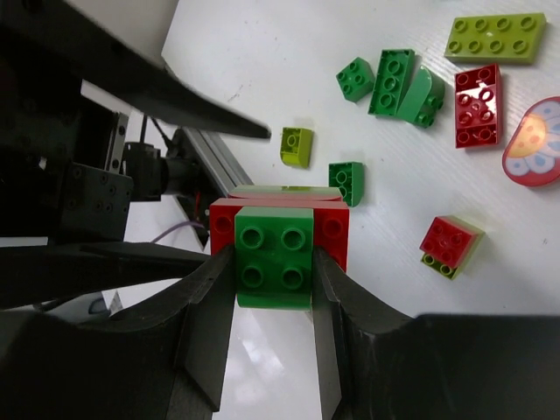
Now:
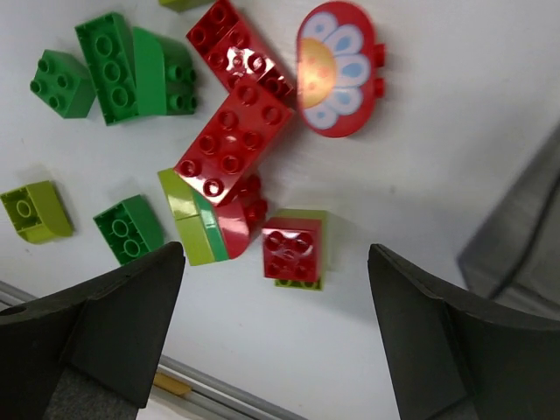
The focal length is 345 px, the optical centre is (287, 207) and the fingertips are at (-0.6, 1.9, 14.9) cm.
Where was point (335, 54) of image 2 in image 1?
[549, 131]
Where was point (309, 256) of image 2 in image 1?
[457, 250]
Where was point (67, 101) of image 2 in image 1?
[353, 91]
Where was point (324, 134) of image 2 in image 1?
[512, 178]
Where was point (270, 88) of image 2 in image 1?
[483, 135]
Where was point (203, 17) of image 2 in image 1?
[473, 70]
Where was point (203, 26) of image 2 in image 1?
[469, 75]
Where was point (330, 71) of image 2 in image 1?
[539, 140]
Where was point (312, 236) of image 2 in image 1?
[466, 239]
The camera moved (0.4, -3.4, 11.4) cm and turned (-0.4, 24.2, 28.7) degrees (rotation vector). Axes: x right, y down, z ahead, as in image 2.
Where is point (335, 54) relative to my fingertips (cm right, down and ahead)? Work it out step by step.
Match in image 1: (549, 131)
Lens distortion: small
With the camera's turn undone = (549, 131) rotated by (0.4, -24.2, -28.7) degrees = (318, 75)
Shift in y = 75 - 54 = 21 px
Pixels from centre = 75 - 207 = -132 px
Depth = (focal length × move down - pixels from centre × move ahead) / shift = (345 × (-3.4) - (-132) × 11.4) / 21 = (-1173 - (-1504.8)) / 21 = 331.8 / 21 = 15.8 cm
Right of the camera = (x - centre x) × depth / focal length = (335 - 287) × 15.8 / 345 = 2.2 cm
Down from the camera = (y - centre y) × depth / focal length = (54 - 207) × 15.8 / 345 = -7.0 cm
From the fingertips = (right, down, depth) - fingertips = (2.2, -7.0, 15.8) - (-0.6, 1.9, 14.9) = (2.8, -8.9, 0.9) cm
Between the fingers? no
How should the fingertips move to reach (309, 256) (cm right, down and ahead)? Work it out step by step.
Match in image 1: (457, 250)
Lens distortion: small
With the camera's turn undone = (457, 250) rotated by (0.4, -24.2, -28.7) degrees = (304, 199)
Shift in y = 199 - 256 = -57 px
Pixels from centre = 199 - 207 = -8 px
Depth = (focal length × move down - pixels from centre × move ahead) / shift = (345 × (-3.4) - (-8) × 11.4) / (-57) = (-1173 - (-91.2)) / (-57) = -1081.8 / (-57) = 19.0 cm
Right of the camera = (x - centre x) × depth / focal length = (309 - 287) × 19.0 / 345 = 1.2 cm
Down from the camera = (y - centre y) × depth / focal length = (256 - 207) × 19.0 / 345 = 2.7 cm
From the fingertips = (right, down, depth) - fingertips = (1.2, 2.7, 19.0) - (-0.6, 1.9, 14.9) = (1.8, 0.8, 4.1) cm
Between the fingers? no
